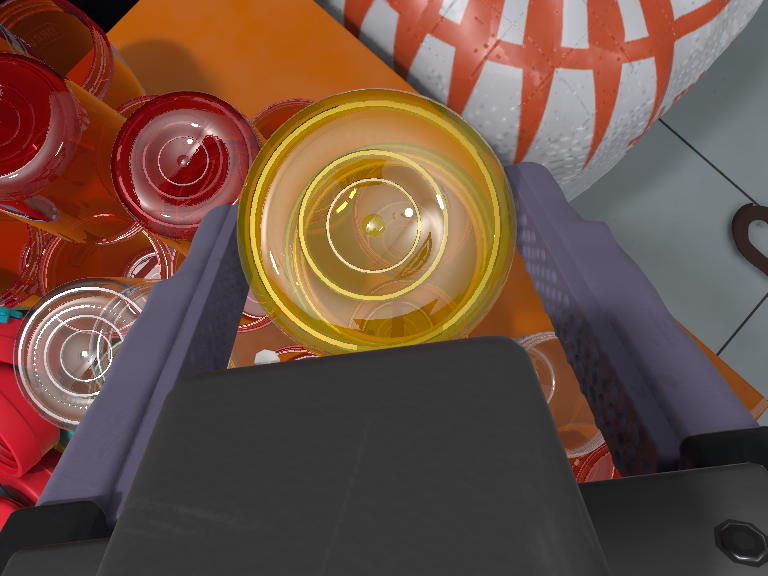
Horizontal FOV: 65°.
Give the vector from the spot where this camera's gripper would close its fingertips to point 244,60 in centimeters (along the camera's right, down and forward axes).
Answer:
(-11.1, -16.4, 32.2)

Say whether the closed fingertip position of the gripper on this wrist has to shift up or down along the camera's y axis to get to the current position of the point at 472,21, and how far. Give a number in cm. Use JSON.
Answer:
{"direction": "up", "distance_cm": 22.2}

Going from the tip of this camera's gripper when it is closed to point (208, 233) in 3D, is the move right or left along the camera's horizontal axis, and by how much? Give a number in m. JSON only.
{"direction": "left", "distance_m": 0.041}

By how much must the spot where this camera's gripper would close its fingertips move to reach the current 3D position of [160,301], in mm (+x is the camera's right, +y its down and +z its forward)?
(-45, 24, -42)

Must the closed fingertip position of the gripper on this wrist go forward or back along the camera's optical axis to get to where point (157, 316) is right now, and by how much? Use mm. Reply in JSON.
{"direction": "back", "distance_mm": 47}

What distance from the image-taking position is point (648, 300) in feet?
0.34

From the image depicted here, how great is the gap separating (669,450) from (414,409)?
49mm

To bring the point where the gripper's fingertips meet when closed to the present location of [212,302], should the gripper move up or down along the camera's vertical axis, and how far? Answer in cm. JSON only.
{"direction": "down", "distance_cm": 2.4}

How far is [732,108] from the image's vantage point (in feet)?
4.10

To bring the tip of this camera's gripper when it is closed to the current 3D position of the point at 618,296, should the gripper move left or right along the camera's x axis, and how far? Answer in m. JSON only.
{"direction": "right", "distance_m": 0.043}

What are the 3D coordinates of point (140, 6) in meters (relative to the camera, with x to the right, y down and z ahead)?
(-0.198, -0.229, 0.490)

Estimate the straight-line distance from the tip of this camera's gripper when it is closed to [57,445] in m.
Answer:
0.34

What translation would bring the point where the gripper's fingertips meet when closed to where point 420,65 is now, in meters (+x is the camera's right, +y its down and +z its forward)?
(0.037, -0.195, 0.418)

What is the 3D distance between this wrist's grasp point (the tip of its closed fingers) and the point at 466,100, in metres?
0.45

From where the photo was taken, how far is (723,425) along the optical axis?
0.258 feet

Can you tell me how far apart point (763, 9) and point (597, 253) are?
1.49 meters

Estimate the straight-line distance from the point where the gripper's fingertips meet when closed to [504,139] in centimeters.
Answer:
46.0

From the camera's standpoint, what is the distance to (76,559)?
63 millimetres

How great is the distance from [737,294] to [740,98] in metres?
0.41

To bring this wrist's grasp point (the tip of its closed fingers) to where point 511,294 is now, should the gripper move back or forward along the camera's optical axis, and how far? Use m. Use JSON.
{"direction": "forward", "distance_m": 0.316}
